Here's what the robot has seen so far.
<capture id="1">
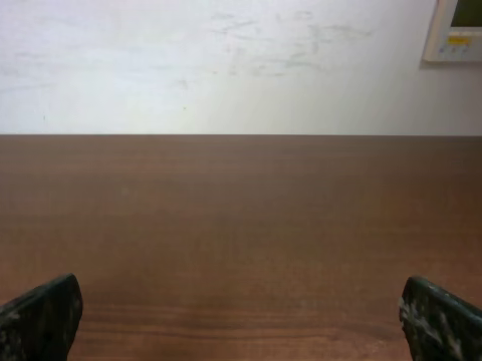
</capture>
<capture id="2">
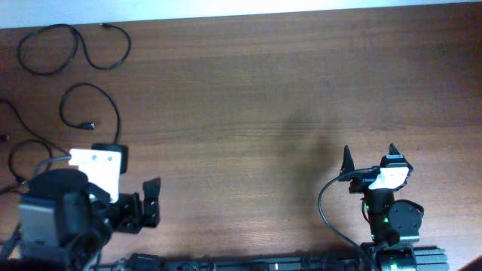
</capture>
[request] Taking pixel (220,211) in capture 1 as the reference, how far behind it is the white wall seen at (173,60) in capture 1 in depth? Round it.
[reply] 0.13 metres
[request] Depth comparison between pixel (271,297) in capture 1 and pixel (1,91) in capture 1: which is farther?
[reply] Pixel (1,91) in capture 1
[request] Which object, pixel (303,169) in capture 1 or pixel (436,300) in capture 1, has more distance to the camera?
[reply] Pixel (303,169) in capture 1
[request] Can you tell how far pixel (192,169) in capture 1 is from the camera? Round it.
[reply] 0.52 metres
